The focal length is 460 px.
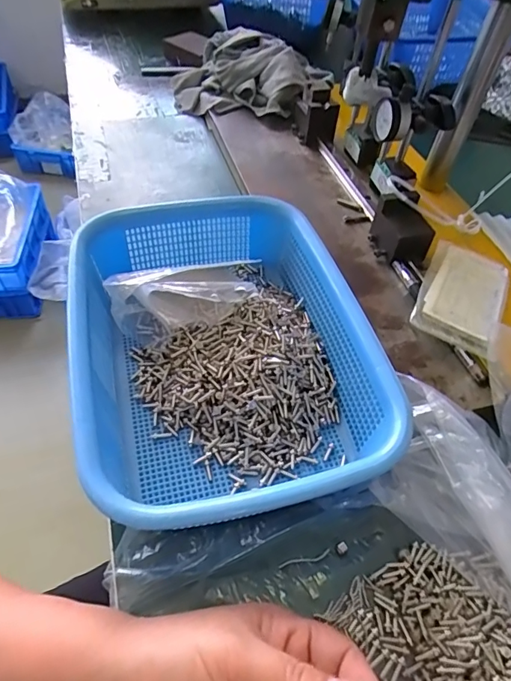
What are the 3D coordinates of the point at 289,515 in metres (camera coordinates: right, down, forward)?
(0.024, 0.122, 0.321)

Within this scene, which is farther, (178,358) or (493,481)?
(178,358)

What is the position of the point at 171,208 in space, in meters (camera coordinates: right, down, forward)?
(-0.080, -0.124, 0.437)

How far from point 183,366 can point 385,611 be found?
0.724ft

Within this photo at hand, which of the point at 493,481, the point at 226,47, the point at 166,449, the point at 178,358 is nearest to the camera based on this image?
the point at 493,481

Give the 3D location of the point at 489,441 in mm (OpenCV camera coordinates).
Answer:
(173, 75, 343)

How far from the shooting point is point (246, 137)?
622mm

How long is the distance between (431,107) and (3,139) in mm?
2177

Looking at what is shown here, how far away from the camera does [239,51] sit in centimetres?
67.9

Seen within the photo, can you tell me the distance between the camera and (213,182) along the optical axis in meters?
0.587

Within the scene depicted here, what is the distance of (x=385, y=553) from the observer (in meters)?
0.309

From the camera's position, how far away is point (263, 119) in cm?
65.1

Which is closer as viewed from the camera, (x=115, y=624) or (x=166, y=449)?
(x=115, y=624)

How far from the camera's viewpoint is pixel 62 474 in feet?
3.593

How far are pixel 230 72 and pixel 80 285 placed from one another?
18.16 inches

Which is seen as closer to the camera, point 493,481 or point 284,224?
point 493,481

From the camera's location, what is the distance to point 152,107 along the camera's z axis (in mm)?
705

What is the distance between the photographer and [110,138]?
2.166ft

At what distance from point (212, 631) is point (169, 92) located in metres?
0.756

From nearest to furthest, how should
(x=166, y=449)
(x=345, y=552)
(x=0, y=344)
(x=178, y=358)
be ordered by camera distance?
1. (x=345, y=552)
2. (x=166, y=449)
3. (x=178, y=358)
4. (x=0, y=344)

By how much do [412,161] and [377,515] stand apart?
0.399 m

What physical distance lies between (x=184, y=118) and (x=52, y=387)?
3.069ft

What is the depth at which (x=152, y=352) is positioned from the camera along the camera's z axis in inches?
15.89
